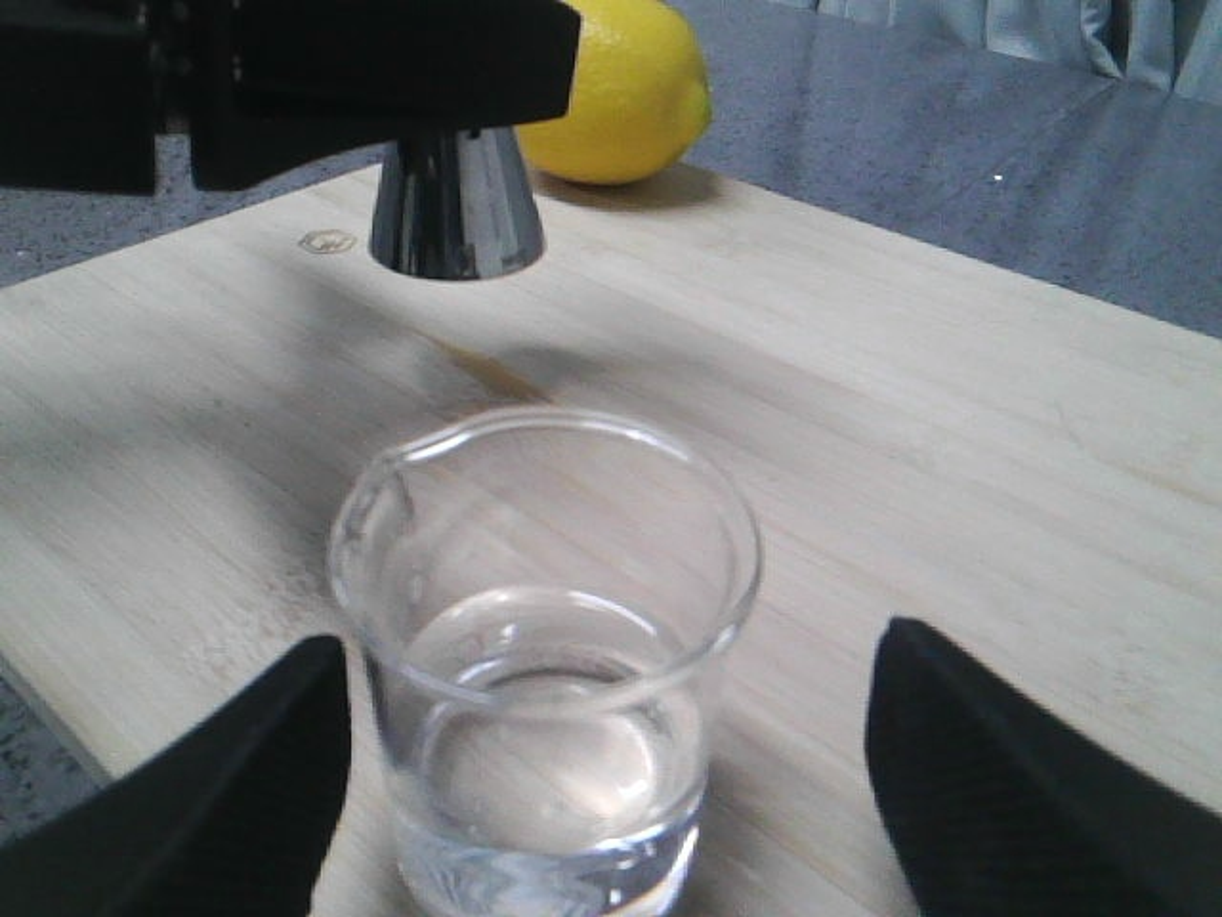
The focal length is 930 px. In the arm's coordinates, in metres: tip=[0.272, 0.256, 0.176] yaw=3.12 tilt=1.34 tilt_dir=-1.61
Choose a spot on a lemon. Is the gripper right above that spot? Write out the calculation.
Lemon: pixel (638, 104)
Spot straight below the gripper: (620, 745)
Gap right in the image ≈ 0.011 m
Gap up in the image ≈ 0.228 m
Image right, in the arm's axes = (cos(yaw), sin(yaw)) = (cos(3.12), sin(3.12)) = (-1.000, 0.022)
Image up, in the arm's axes = (-sin(yaw), cos(yaw)) = (-0.022, -1.000)
Move = gap right × image right + gap up × image up = 0.011 × (-1.000, 0.022) + 0.228 × (-0.022, -1.000) = (-0.016, -0.228) m
New position = tip + move = (0.272, 0.256) + (-0.016, -0.228) = (0.256, 0.028) m
Length of the move = √((-0.016)² + (-0.228)²) = 0.229 m
Lined up (within 0.02 m)? 0.229 ≥ 0.02, so no
